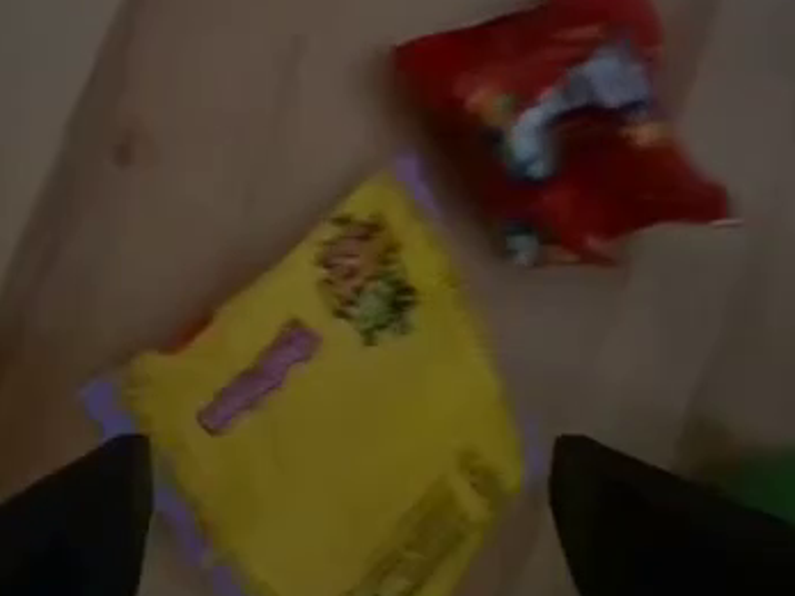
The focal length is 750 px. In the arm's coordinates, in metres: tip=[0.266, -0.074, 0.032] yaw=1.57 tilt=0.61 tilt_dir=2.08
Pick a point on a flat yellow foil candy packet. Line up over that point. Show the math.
Flat yellow foil candy packet: pixel (328, 468)
Going straight down, the gripper lands at: (288, 449)
Error right in the picture: about 0.008 m
Error up in the picture: about -0.004 m
Picture right, in the arm's axes = (cos(yaw), sin(yaw)) = (cos(1.57), sin(1.57)) = (0.001, 1.000)
Picture up, in the arm's axes = (-sin(yaw), cos(yaw)) = (-1.000, 0.001)
Move = error right * picture right + error up * picture up = 0.008 * (0.001, 1.000) + (-0.004) * (-1.000, 0.001) = (0.004, 0.008) m
New position = tip + move = (0.266, -0.074) + (0.004, 0.008) = (0.270, -0.066) m
Distance to move = sqrt(0.004^2 + 0.008^2) = 0.009 m
Already lined up (within 0.02 m)? 0.009 < 0.02, so yes
